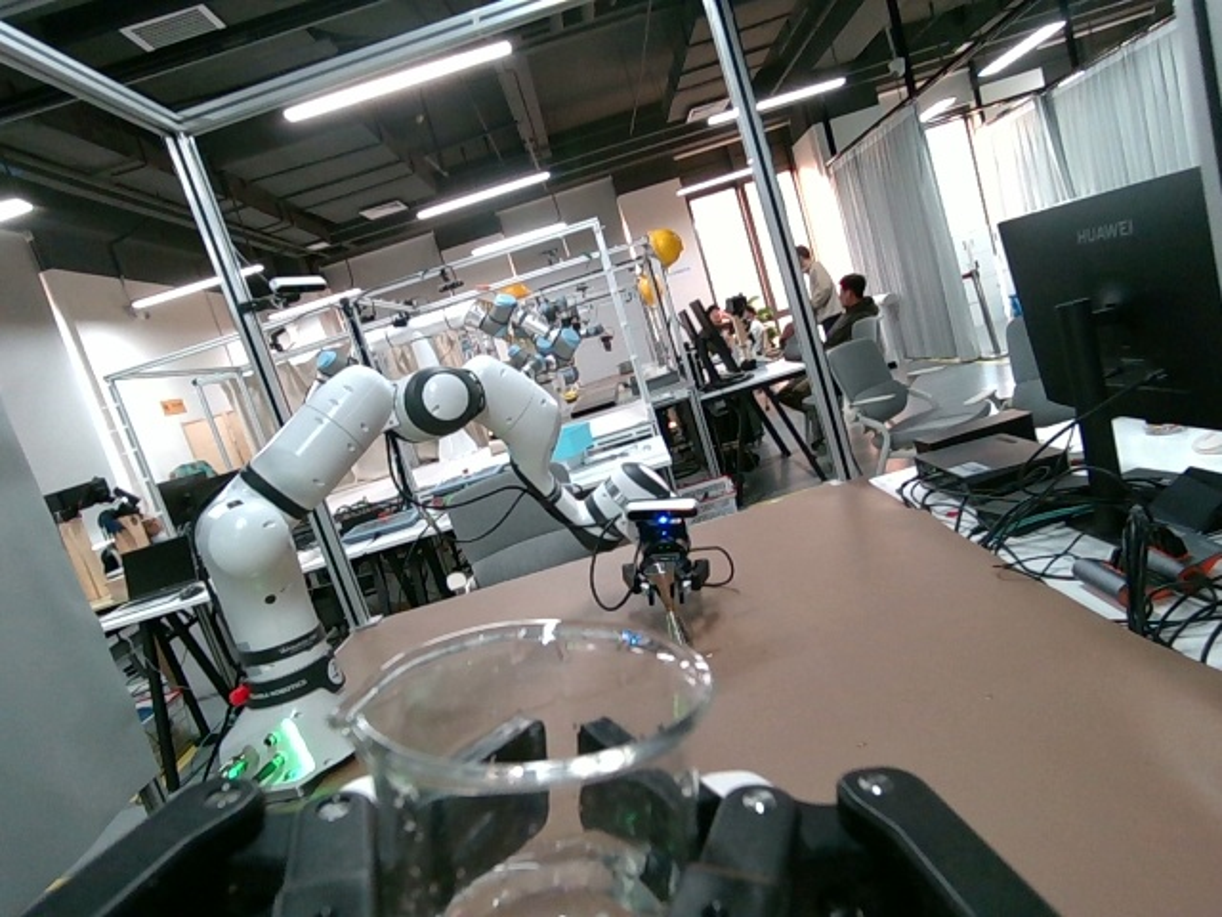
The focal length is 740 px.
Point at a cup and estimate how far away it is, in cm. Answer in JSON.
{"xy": [520, 744], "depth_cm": 13.4}
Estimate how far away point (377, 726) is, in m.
0.12
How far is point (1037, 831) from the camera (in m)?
0.56
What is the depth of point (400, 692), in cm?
12.4
